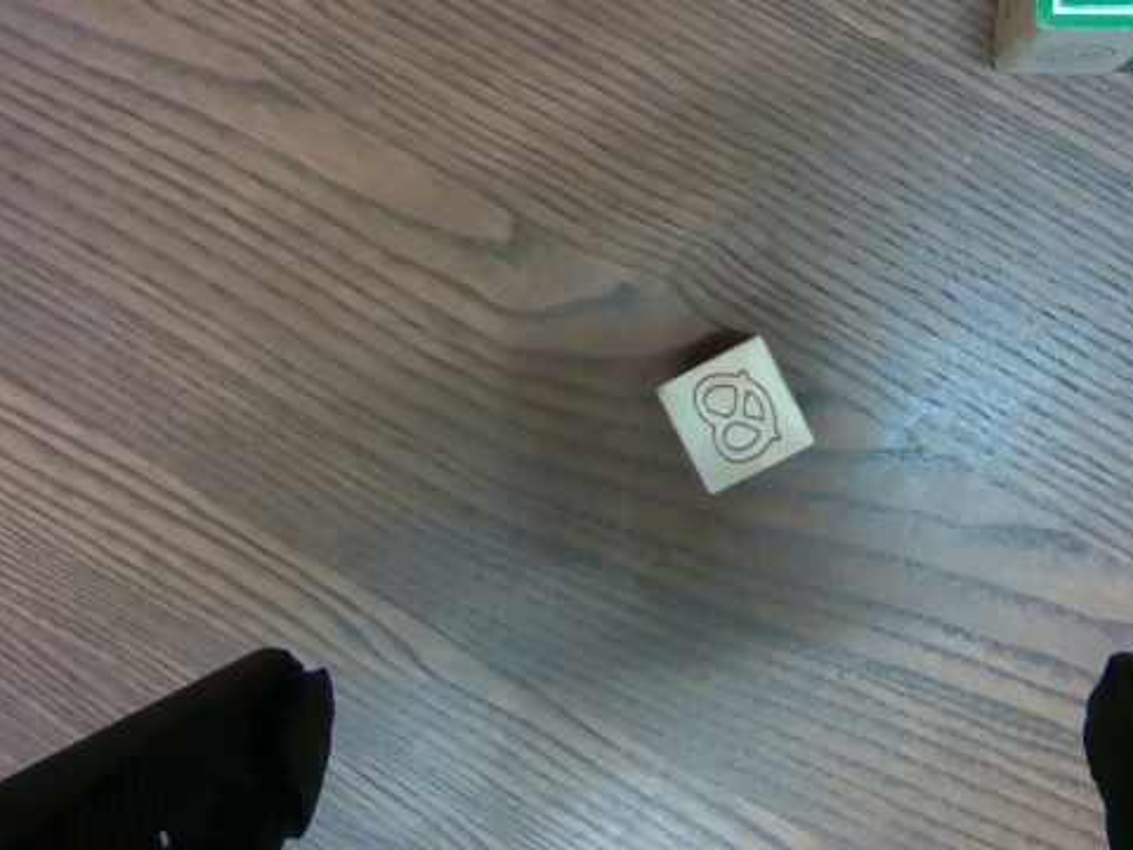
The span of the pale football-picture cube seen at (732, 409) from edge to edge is 2.9 cm.
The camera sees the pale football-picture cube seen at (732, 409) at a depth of 19.0 cm.
